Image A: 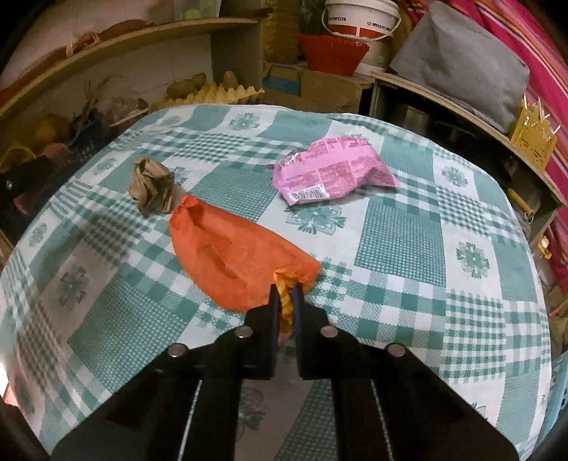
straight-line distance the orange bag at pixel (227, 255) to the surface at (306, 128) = 22.2 centimetres
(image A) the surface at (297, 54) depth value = 66.6 centimetres
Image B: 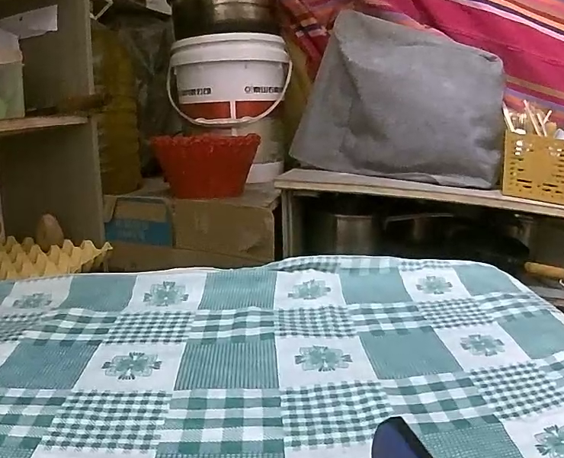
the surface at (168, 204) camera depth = 88.5 centimetres
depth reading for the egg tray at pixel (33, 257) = 79.8 centimetres
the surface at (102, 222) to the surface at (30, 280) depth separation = 35.3 centimetres
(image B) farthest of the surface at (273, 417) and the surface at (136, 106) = The surface at (136, 106)
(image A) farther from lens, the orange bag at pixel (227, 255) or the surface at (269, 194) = The surface at (269, 194)
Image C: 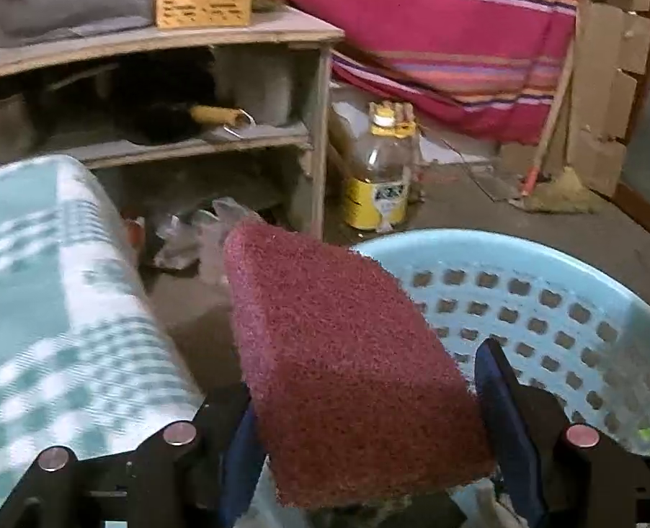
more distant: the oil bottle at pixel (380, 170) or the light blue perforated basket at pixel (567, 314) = The oil bottle
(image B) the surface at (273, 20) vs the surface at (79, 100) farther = The surface at (273, 20)
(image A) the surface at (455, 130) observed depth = 62.5 centimetres
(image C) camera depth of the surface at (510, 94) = 126.7 centimetres
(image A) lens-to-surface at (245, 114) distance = 30.0 centimetres
